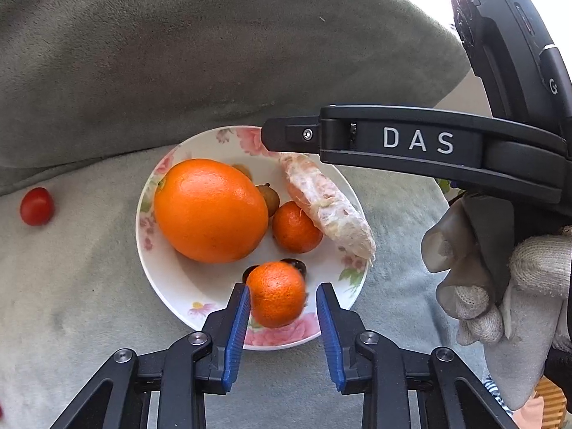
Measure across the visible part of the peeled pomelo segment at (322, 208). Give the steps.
Real size: about 2.8 cm
Endpoints: (311, 219), (340, 191)
Size in the image = sqrt((340 - 311)^2 + (219 - 191)^2) = 40 px
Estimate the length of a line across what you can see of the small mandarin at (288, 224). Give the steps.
Real size: about 3.9 cm
Endpoints: (276, 211), (310, 250)
Size in the image = sqrt((310 - 276)^2 + (250 - 211)^2) = 52 px
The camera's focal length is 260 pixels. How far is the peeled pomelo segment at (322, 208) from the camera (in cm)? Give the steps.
Depth = focal length * real size / size in the image = 260 * 2.8 / 40 = 18.2 cm
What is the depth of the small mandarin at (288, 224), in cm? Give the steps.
Depth = focal length * real size / size in the image = 260 * 3.9 / 52 = 19.5 cm
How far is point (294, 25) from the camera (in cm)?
14.6
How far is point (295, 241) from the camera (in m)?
0.186
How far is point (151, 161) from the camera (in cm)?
19.7
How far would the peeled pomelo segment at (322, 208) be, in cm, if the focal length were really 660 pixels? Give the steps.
Depth = focal length * real size / size in the image = 660 * 2.8 / 40 = 46.2 cm
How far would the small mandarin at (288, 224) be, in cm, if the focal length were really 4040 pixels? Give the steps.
Depth = focal length * real size / size in the image = 4040 * 3.9 / 52 = 303.0 cm
